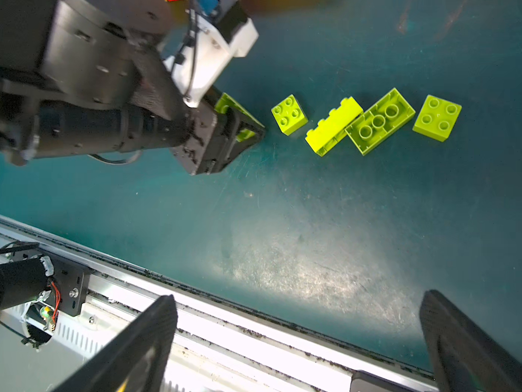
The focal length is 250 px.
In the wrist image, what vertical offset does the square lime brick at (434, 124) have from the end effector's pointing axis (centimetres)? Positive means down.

-1.8

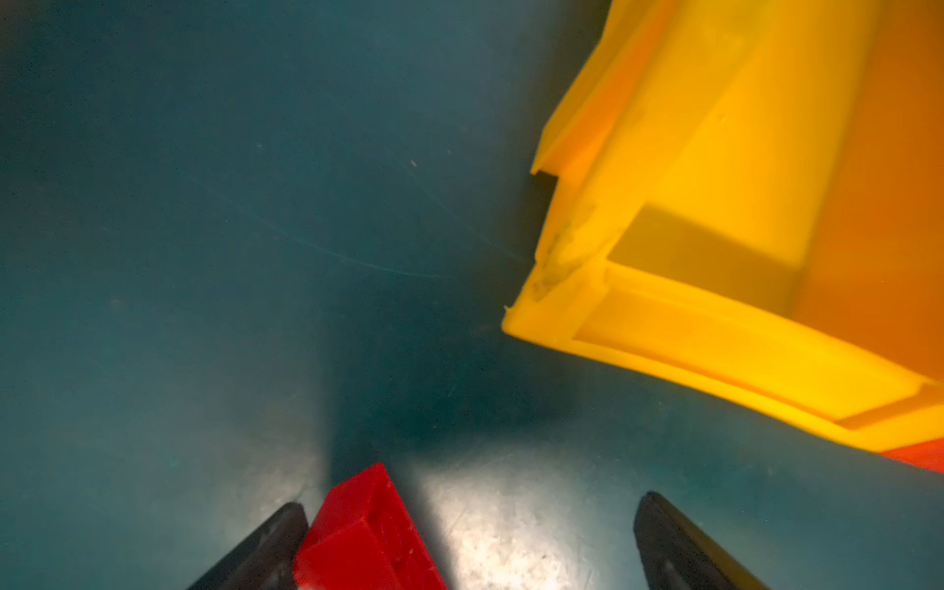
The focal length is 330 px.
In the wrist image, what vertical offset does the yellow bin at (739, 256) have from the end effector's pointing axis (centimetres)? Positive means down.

-4.8

